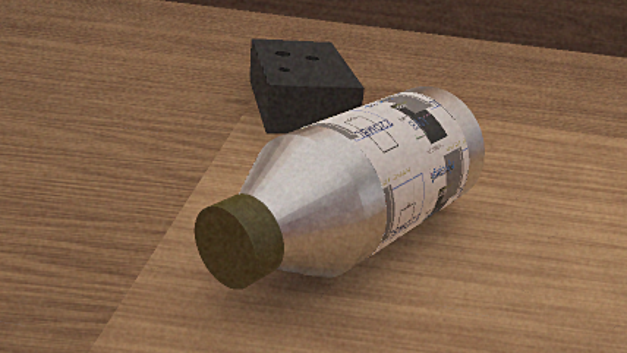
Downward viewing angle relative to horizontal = 27 deg
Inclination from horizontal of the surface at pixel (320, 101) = 90 deg
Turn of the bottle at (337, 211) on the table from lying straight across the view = 49 deg
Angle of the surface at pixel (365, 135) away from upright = 73 deg
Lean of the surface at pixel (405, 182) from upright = 25 deg
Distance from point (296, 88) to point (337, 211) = 0.155 m
